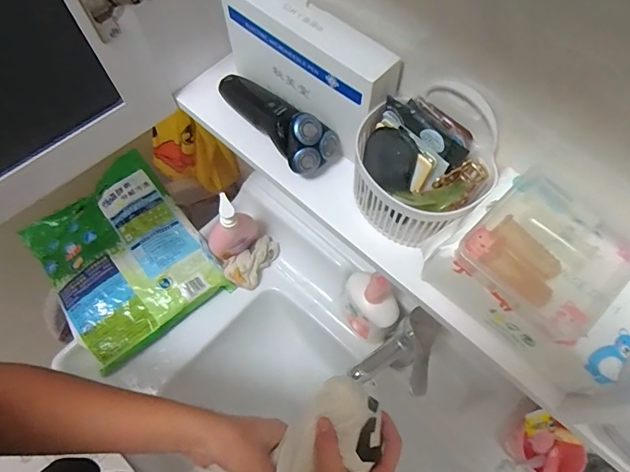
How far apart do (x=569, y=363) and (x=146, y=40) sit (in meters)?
0.467

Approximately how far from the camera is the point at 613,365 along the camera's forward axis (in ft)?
0.936

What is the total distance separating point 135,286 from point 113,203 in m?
0.160

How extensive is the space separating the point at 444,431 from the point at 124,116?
2.152ft

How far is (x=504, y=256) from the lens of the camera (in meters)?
0.307

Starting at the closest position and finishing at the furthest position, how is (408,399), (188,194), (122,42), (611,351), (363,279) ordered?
1. (611,351)
2. (122,42)
3. (363,279)
4. (408,399)
5. (188,194)

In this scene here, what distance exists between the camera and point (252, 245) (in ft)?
2.485

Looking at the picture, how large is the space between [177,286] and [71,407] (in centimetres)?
30.4

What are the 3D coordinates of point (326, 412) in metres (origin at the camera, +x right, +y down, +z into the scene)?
(0.012, 0.183, 0.435)

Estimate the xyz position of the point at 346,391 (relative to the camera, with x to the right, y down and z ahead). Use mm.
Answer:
(33, 160, 431)

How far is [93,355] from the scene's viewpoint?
0.663 meters

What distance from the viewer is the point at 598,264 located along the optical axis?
0.303 meters

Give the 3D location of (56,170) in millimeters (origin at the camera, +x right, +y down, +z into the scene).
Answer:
(-271, -68, 439)

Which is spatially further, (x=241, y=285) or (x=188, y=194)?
(x=188, y=194)

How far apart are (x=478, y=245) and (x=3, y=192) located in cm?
44.1

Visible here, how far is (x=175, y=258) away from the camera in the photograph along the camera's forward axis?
721mm

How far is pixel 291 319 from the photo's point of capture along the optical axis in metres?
0.742

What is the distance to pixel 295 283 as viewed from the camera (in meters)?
0.766

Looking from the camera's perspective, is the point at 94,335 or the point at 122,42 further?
the point at 94,335

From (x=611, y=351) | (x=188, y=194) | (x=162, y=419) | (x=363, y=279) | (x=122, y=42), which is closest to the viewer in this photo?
(x=611, y=351)

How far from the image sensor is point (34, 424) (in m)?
0.393

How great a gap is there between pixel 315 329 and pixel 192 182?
381 mm

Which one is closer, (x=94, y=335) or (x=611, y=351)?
(x=611, y=351)
